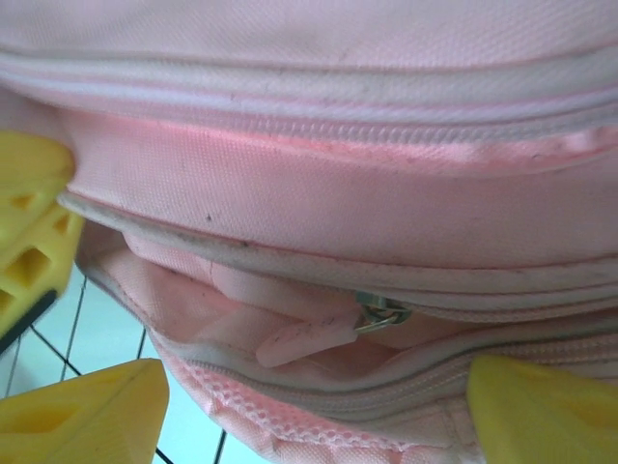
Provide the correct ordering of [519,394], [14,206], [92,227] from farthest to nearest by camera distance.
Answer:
[92,227] → [14,206] → [519,394]

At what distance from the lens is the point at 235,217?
0.284 feet

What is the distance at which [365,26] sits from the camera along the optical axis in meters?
0.07

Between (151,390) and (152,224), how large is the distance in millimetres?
39

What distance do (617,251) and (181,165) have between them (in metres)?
0.09

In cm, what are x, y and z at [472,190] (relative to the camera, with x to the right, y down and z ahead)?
(3.2, -0.9, 7.5)

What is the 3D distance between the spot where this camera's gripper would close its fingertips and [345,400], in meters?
0.01

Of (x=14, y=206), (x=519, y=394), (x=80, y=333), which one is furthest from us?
(x=80, y=333)

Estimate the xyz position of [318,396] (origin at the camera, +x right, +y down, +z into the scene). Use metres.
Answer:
(0.002, 0.041, 0.097)

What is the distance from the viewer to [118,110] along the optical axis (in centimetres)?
9.7

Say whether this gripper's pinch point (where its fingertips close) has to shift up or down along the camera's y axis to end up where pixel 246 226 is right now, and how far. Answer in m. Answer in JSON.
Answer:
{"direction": "up", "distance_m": 0.037}

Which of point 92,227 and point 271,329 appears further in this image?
point 92,227

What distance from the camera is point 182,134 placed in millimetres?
91

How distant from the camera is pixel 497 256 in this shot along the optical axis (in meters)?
0.07

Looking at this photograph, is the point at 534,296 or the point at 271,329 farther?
the point at 271,329

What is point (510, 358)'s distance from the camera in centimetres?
8.4

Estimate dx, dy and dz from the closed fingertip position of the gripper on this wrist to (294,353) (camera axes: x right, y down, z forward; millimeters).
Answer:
(-6, -5, 3)

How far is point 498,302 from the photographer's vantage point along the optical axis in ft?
0.25

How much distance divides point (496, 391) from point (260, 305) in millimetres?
58

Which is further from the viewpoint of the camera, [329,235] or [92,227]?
[92,227]

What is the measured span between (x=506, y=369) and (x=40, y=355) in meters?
0.44

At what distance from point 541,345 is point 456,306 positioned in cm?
2.2

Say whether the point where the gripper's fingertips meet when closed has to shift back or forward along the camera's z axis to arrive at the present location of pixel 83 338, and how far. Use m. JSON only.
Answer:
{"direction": "forward", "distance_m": 0.240}

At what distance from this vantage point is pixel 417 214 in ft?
0.25

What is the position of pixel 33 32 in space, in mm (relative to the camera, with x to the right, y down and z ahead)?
(-75, -55, 102)

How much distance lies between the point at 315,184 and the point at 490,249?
0.04 m

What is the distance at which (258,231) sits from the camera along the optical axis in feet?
0.28
